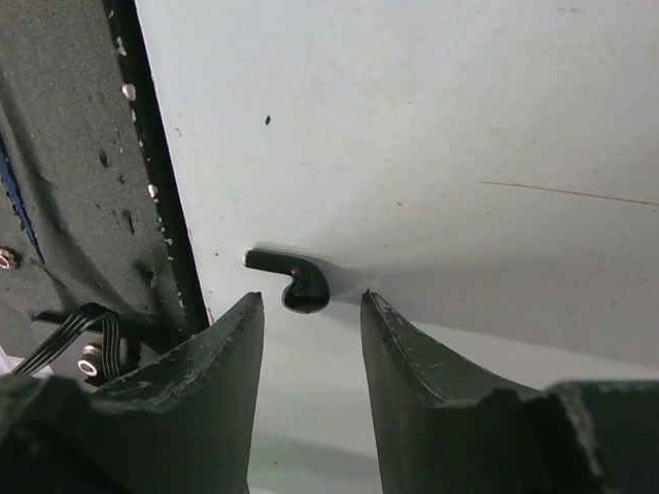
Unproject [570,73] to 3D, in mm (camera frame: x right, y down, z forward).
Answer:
(54, -39, 100)

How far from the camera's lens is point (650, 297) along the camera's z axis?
12.6 cm

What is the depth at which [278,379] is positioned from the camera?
187mm

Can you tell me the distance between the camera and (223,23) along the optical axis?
11.2cm

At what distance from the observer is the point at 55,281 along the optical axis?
0.590 ft

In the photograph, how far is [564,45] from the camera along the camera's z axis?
0.098 metres

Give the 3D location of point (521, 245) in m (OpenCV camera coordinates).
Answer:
(0.054, 0.000, 0.126)

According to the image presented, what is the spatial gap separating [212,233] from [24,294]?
4.21 inches

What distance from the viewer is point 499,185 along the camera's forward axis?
0.388 feet

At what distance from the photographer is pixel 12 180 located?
155mm

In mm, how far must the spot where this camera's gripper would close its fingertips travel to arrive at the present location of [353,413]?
66

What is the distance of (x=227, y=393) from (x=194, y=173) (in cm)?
8.0

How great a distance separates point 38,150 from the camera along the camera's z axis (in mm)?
146

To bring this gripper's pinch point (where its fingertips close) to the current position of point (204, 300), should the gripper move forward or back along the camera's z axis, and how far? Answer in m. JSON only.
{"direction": "forward", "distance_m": 0.022}

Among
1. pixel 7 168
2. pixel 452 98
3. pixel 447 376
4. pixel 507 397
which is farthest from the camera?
pixel 7 168

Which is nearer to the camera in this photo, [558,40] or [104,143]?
[558,40]

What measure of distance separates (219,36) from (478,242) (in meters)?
0.090

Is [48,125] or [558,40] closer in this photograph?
[558,40]

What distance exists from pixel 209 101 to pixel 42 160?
69 mm

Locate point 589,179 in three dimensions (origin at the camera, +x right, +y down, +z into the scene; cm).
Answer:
(6.5, -1.7, 11.2)

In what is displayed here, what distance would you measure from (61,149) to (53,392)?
13.6cm

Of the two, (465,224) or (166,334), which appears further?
(166,334)

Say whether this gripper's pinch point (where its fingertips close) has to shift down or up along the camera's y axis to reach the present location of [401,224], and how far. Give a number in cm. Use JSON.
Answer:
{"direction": "up", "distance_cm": 2.4}

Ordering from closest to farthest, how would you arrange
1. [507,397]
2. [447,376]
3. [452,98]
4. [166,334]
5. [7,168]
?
[507,397], [447,376], [452,98], [7,168], [166,334]

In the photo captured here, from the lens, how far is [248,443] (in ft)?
0.356

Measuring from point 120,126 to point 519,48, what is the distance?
0.366 feet

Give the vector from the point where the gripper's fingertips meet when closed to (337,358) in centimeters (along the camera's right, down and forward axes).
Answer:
(0.9, 2.5, 2.1)
